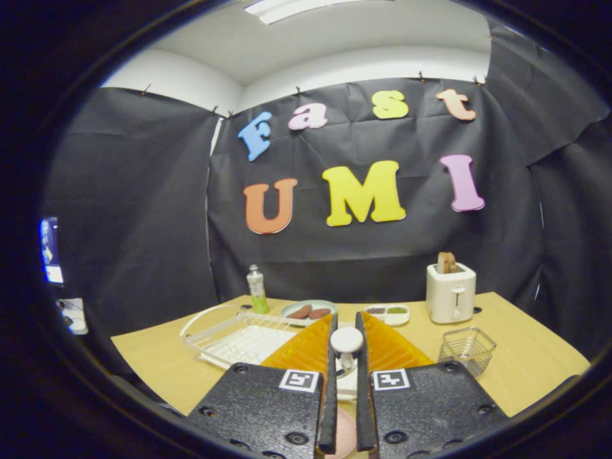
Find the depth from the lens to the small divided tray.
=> Estimated at 55.7 centimeters.
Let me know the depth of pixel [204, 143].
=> I'd say 115.6 centimeters.
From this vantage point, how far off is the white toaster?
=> Estimated at 39.2 centimeters.
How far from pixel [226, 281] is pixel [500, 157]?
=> Just about 162.6 centimeters.
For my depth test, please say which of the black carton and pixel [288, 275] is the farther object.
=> I can't tell, because I don't see any black carton.
